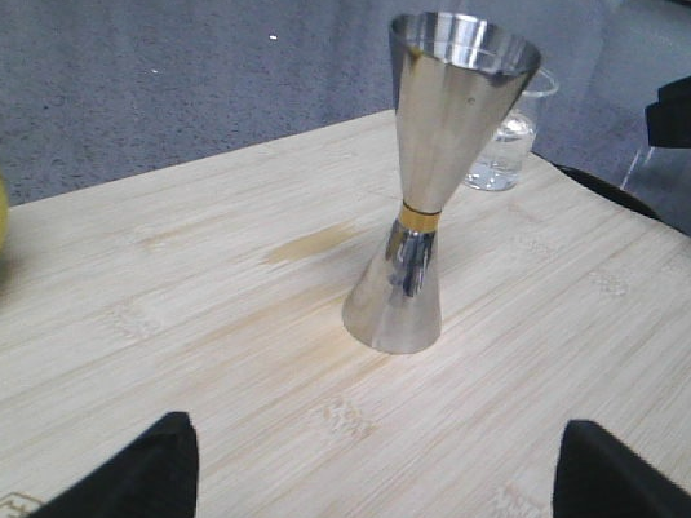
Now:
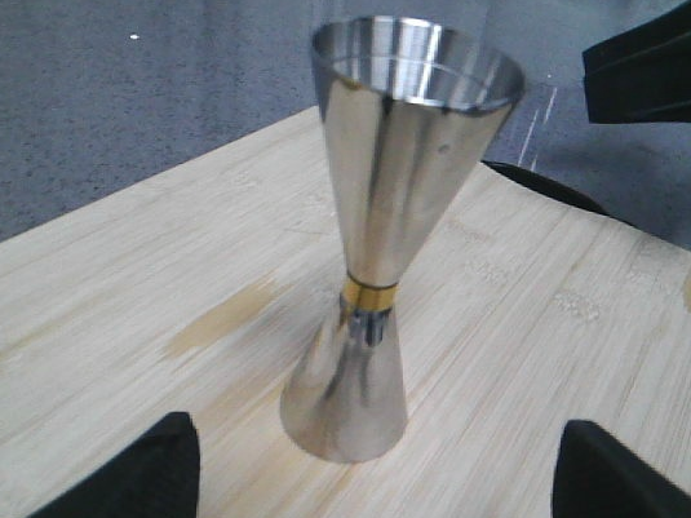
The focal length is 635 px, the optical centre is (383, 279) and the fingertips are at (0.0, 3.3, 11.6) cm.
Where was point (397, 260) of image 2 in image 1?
[439, 190]
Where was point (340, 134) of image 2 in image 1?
[405, 92]
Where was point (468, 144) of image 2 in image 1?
[494, 102]
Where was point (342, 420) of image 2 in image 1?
[387, 317]
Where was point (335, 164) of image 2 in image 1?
[400, 114]
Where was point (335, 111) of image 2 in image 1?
[404, 77]
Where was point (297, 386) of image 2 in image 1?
[356, 291]
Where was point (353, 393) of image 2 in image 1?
[397, 297]
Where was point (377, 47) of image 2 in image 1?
[439, 35]
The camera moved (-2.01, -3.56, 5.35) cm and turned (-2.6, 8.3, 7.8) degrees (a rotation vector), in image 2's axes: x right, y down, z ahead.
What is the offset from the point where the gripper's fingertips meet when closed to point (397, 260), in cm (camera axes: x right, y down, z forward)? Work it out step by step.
In image 1: (439, 190)
Lens distortion: small
Corrected for the turn = (439, 190) rotated by (2.6, -8.3, -7.8) degrees = (333, 160)
Shift in y = 160 - 260 = -100 px
Pixels from centre = 160 - 279 = -119 px
Depth = (focal length * move down - pixels from centre * move ahead) / shift = (635 * (-3.56) - (-119) * 5.35) / (-100) = (-2260.6 - (-636.65)) / (-100) = -1623.95 / (-100) = 16.2 cm
Right of the camera = (x - centre x) * depth / focal length = (397 - 383) * 16.2 / 635 = 0.4 cm
Down from the camera = (y - centre y) * depth / focal length = (260 - 279) * 16.2 / 635 = -0.5 cm
Offset = (right, down, depth) - fingertips = (0.4, -0.5, 16.2) - (0.0, 3.3, 11.6) = (0.4, -3.8, 4.6) cm
Would the fingertips close on that exact spot? no
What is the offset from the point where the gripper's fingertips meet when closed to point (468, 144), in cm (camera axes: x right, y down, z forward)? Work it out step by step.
In image 1: (494, 102)
Lens distortion: small
Corrected for the turn = (494, 102) rotated by (2.6, -8.3, -7.8) degrees = (375, 66)
Shift in x = 375 - 468 = -93 px
Pixels from centre = 375 - 383 = -8 px
Depth = (focal length * move right - pixels from centre * move ahead) / shift = (635 * (-2.01) - (-8) * 5.35) / (-93) = (-1276.35 - (-42.8)) / (-93) = -1233.55 / (-93) = 13.3 cm
Right of the camera = (x - centre x) * depth / focal length = (468 - 383) * 13.3 / 635 = 1.8 cm
Down from the camera = (y - centre y) * depth / focal length = (144 - 279) * 13.3 / 635 = -2.8 cm
Offset = (right, down, depth) - fingertips = (1.8, -2.8, 13.3) - (0.0, 3.3, 11.6) = (1.8, -6.1, 1.7) cm
Would the fingertips close on that exact spot? no
